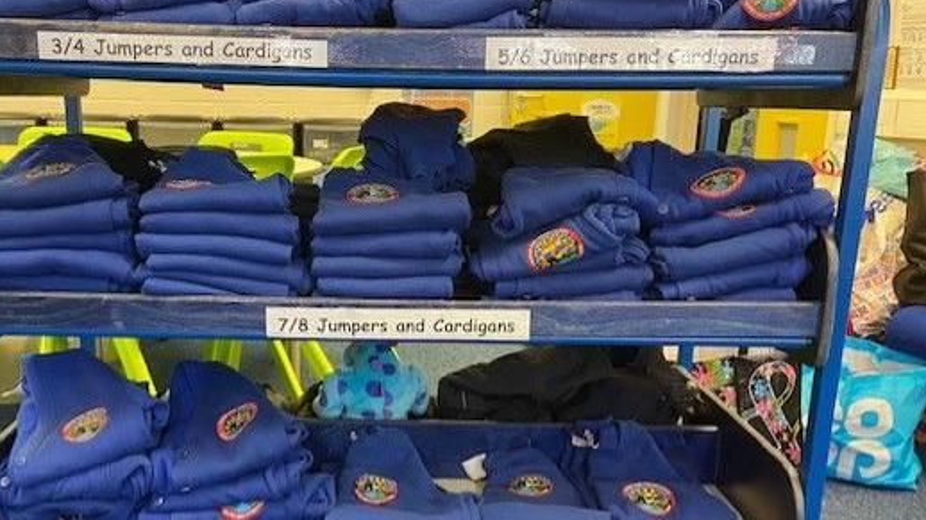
1. At what distance from the camera does the blue shopping bag appear in centimetres? Round it. Answer in a sentence.
It's 164 cm away.
2. what's the real distance the spot at pixel (537, 276) to the folded blue jumper seen at (710, 181)
(Unit: centimetres) Round it. Tell me briefly.
Best guess: 24 cm.
3. Is the spot at pixel (724, 277) further back in the scene than the spot at pixel (488, 429)?
No
4. Say whether the folded blue jumper seen at (710, 181) is located less than 60 cm from the camera that shot this.
No
5. What's the depth of the label sign on shelf seen at (631, 52) in this frame in centimetres? Round it. Tell me briefly.
Maybe 91 cm.
6. How far from the blue shopping bag seen at (876, 415) is the label sign on shelf seen at (631, 52) in centimetres? Round it. Tell me briefly.
116 cm
7. what depth is the spot at pixel (151, 285) at
(Unit: centimetres) Round it. Tell me briefly.
Somewhere near 94 cm.
8. Estimate how far the spot at pixel (151, 285) lies from the spot at pixel (488, 429) in the physical scene. (Unit: centimetres) Round it. Tell me briefly.
~54 cm
